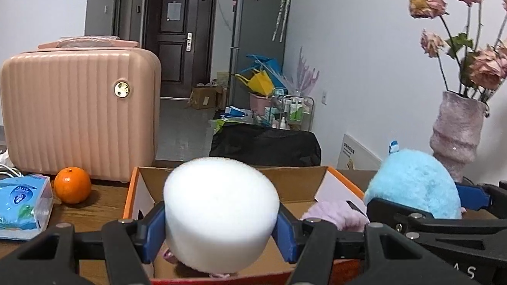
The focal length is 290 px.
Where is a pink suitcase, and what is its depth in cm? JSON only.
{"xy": [81, 111], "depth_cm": 43.6}
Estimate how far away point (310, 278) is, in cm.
6.5
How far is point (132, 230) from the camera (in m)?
0.105
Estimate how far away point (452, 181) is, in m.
0.162
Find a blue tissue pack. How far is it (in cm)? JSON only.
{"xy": [5, 205], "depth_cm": 29.6}
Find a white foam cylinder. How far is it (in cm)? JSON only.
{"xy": [220, 210], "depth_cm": 12.0}
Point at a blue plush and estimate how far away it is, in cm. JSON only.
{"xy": [414, 184], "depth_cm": 15.8}
